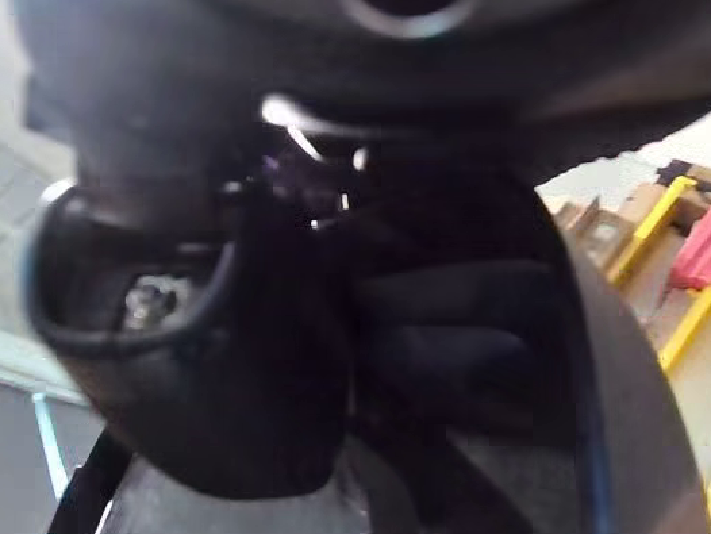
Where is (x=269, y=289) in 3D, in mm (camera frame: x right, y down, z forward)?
(-13, 4, 62)

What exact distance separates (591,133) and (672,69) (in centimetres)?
1.2

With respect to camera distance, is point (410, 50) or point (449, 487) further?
point (449, 487)

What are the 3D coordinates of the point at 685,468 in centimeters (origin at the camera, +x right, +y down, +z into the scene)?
(5.2, 3.1, 6.3)

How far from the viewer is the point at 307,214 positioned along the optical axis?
6.7 centimetres

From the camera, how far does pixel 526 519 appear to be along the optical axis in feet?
0.21

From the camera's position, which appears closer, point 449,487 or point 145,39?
point 145,39

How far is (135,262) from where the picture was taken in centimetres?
5.5

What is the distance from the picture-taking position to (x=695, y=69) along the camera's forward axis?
52 millimetres

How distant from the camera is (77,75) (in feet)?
0.16

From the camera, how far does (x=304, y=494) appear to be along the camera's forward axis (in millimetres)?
74

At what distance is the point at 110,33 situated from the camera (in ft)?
0.15

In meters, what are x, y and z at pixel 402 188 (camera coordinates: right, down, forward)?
(0.007, -0.012, 0.065)

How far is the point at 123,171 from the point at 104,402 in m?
0.03

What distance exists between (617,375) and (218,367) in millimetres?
56

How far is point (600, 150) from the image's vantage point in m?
0.06

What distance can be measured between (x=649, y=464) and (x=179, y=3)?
83 mm

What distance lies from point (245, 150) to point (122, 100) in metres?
0.01

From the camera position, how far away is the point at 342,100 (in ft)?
0.17

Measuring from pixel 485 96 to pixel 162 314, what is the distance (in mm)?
50
